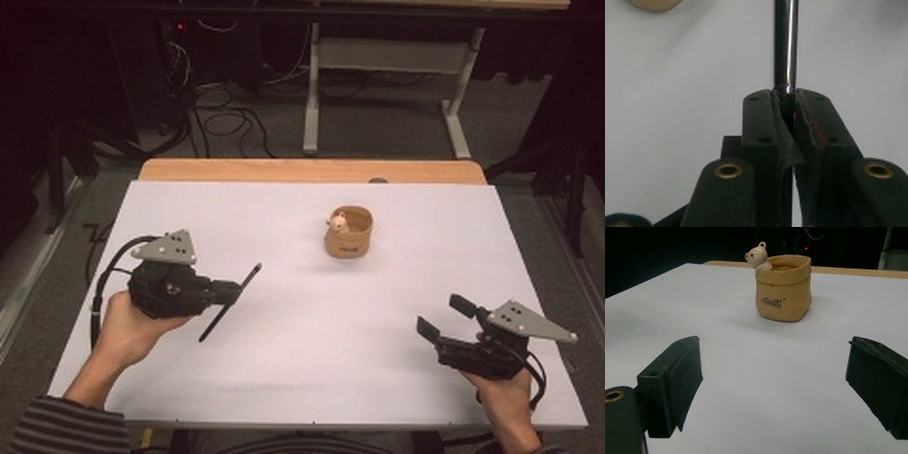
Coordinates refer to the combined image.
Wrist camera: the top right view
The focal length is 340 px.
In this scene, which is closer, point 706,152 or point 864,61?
point 706,152

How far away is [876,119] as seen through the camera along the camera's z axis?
29.5 cm

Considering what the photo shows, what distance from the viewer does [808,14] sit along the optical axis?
353 mm

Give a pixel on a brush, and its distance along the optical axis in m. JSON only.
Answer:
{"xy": [786, 10], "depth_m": 0.087}

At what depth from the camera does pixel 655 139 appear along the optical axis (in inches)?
10.19

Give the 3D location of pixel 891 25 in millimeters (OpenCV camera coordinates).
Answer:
(146, -96, 362)

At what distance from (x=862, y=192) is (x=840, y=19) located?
0.32 metres

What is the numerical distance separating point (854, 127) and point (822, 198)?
0.22 m

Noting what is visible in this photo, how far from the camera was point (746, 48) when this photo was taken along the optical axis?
318mm

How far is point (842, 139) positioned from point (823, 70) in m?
0.24

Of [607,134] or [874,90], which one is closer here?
[607,134]

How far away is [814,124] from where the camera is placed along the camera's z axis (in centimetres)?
8.6

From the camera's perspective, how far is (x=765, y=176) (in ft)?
0.25

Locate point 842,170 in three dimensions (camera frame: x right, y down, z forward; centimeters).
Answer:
(2.0, 1.3, 7.8)

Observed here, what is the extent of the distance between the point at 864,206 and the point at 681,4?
1.042 ft

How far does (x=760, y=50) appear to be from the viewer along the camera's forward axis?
31.9cm

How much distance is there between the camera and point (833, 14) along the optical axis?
0.36 meters
